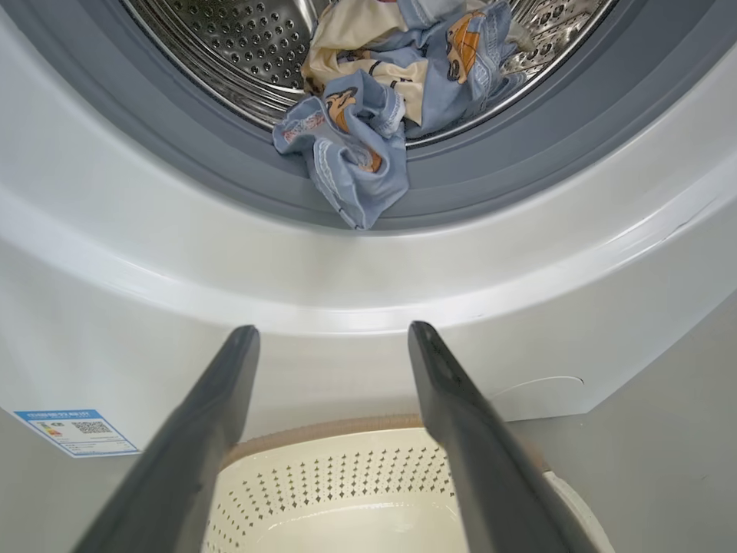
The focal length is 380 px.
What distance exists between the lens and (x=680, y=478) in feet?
1.443

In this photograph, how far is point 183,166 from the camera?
176mm

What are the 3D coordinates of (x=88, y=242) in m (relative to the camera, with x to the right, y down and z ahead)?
(-0.148, -0.018, 0.187)

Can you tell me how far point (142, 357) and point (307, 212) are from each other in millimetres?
157

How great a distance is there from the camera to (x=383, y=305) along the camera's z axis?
269 mm

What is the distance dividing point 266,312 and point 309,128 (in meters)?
0.121

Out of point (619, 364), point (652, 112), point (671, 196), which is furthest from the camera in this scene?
point (619, 364)

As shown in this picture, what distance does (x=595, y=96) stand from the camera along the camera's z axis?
208 millimetres

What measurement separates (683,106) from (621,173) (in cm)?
4.3

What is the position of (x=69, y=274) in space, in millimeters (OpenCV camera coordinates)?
(-159, -1, 188)

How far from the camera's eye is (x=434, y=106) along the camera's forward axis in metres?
0.271

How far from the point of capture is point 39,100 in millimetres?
142

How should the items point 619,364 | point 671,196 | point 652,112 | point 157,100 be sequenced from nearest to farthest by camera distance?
point 157,100 < point 652,112 < point 671,196 < point 619,364

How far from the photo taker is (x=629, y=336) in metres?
0.349

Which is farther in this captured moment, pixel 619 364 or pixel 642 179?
pixel 619 364

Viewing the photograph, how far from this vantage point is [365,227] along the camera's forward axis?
20.6 cm

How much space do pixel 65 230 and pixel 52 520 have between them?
33.8 cm

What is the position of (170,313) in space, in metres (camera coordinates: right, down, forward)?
(-0.121, 0.023, 0.223)

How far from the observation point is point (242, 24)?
451 mm

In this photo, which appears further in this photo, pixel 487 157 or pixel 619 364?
pixel 619 364

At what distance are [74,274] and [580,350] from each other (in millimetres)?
390

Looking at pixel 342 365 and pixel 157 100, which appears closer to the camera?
pixel 157 100

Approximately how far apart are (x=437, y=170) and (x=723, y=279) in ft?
0.829
